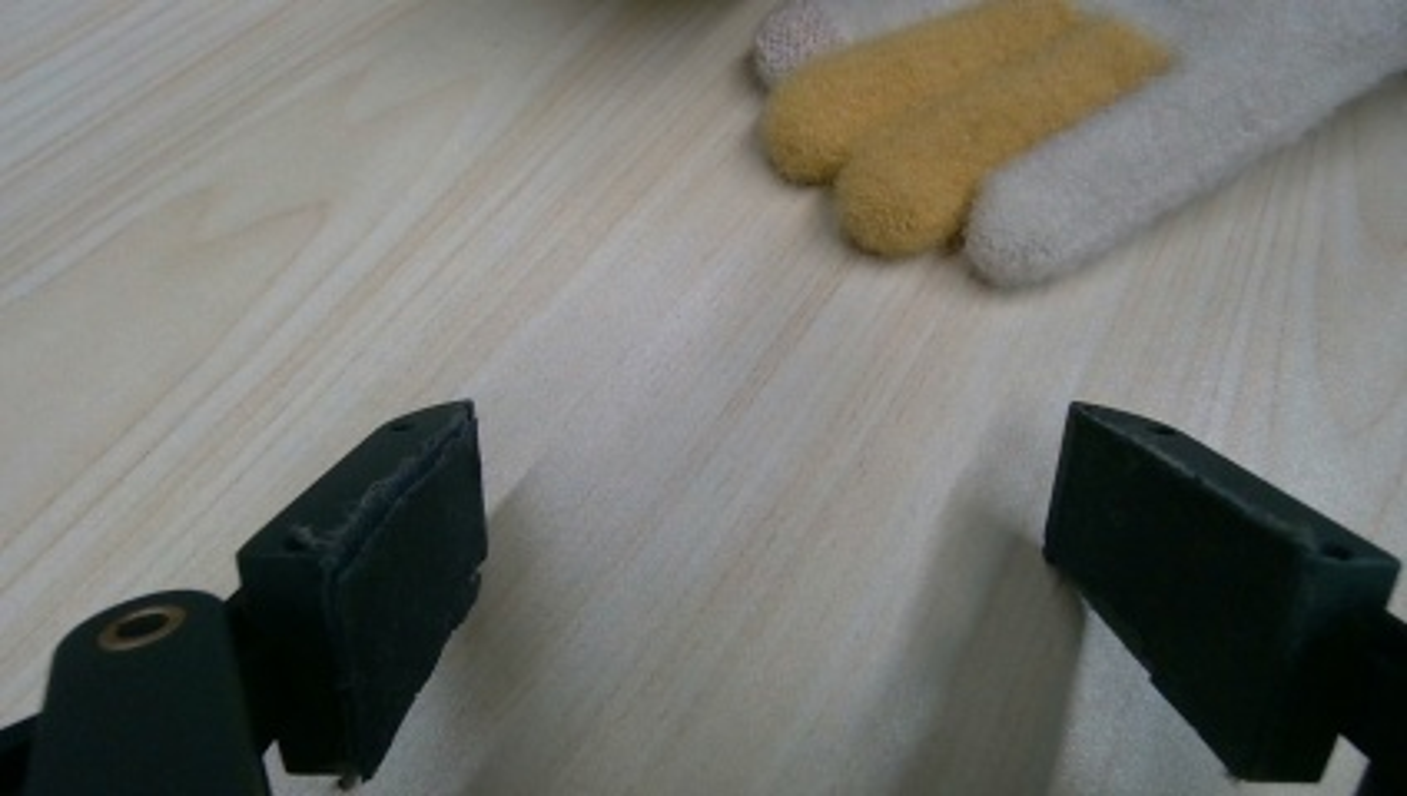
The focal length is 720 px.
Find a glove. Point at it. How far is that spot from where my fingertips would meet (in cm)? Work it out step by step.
Where the fingertips would meet: pixel (765, 446), depth ≈ 11.4 cm
Glove: pixel (1000, 124), depth ≈ 12.3 cm
Forward = object depth − fingertip depth = 12.3 − 11.4 = 0.9 cm
Right of the fingertips ≈ 4.1 cm
Down from the fingertips ≈ -5.5 cm
Distance = √(forward² + right² + down²) = √(0.9² + 4.1² + (-5.5)²) = 6.9 cm
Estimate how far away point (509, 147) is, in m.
0.14
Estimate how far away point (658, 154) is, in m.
0.14
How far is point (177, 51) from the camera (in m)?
0.15
